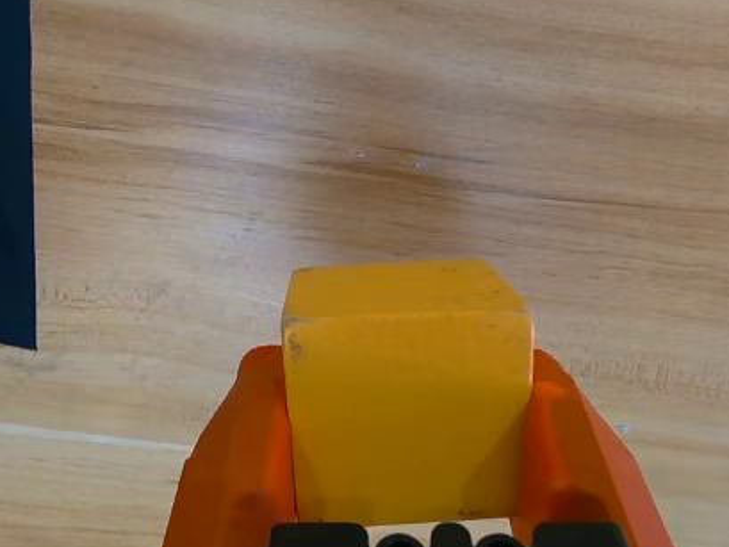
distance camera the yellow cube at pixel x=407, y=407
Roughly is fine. 0.12 m
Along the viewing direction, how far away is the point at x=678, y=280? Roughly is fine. 0.21 m
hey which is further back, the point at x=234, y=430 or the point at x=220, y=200 the point at x=220, y=200
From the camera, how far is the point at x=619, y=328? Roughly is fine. 0.21 m
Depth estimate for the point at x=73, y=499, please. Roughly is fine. 0.23 m
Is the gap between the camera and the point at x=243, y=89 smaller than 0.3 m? yes
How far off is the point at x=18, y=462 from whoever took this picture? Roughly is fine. 0.22 m
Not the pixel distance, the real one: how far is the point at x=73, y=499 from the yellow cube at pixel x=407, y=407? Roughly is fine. 0.16 m
